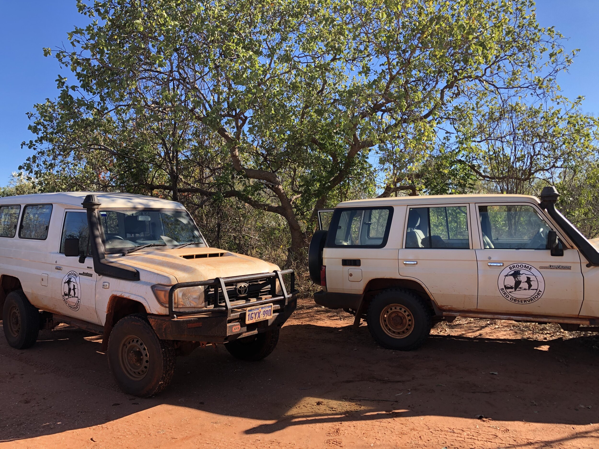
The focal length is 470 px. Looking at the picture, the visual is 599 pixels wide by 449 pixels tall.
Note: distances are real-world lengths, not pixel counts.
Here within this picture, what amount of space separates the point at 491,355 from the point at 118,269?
4.77 m

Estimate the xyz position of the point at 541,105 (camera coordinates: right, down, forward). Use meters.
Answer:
(5.42, -2.66, 10.41)

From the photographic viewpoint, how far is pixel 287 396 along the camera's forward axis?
4914mm

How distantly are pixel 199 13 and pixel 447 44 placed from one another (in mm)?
5304

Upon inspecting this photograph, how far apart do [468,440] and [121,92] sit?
30.1ft

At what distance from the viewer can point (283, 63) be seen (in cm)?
1062

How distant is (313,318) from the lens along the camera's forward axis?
8633 millimetres

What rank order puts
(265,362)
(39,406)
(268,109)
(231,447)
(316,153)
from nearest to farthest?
(231,447)
(39,406)
(265,362)
(268,109)
(316,153)

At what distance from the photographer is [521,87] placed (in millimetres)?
10742

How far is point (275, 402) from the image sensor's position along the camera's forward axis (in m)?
4.74

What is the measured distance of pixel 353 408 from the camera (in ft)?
14.9

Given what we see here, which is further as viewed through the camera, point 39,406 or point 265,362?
point 265,362

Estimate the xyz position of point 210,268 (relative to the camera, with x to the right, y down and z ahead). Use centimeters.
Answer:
(-94, 47, 489)

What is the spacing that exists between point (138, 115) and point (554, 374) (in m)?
9.04

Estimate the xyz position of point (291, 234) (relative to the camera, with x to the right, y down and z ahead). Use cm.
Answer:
(-23, 26, 1279)

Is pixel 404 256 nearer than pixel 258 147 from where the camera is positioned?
Yes

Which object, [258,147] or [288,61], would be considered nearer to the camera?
[288,61]

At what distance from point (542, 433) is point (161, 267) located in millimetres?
3875

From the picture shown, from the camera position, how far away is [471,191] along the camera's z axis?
1184cm

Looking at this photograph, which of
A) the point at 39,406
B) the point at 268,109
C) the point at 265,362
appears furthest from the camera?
the point at 268,109

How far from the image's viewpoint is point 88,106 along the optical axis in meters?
10.5

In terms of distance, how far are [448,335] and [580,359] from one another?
180 cm

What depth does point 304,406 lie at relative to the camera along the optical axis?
15.2ft
